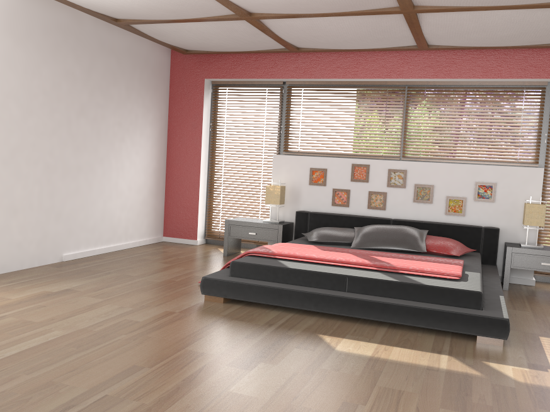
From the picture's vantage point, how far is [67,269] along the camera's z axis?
16.9 ft

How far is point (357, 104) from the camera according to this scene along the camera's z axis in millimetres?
6552

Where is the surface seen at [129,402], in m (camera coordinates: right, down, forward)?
(-0.63, 0.86, 2.42)

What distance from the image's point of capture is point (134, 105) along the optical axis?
6.47m

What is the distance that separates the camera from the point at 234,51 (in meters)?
6.49

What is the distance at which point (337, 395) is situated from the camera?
264 cm

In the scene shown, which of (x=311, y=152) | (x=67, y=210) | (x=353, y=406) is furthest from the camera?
(x=311, y=152)

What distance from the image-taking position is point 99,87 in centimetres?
585

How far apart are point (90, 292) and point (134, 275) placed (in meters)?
0.74

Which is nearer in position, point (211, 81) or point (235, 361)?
point (235, 361)

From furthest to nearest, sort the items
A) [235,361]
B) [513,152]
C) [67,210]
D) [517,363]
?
1. [513,152]
2. [67,210]
3. [517,363]
4. [235,361]

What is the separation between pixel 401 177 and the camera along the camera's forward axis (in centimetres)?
613

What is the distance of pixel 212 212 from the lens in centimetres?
724

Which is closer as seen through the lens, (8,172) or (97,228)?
(8,172)

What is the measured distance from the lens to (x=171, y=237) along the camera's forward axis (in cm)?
725

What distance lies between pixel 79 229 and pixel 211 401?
3719mm

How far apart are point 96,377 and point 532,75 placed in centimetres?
511

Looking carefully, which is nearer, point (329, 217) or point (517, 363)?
point (517, 363)

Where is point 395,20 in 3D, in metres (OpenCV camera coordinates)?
(1.04, -1.60, 4.84)

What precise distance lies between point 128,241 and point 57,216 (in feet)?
4.17

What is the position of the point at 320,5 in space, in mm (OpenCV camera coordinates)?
(352, -1562, 4372)

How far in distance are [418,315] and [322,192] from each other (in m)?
2.89

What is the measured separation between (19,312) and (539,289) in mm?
4728
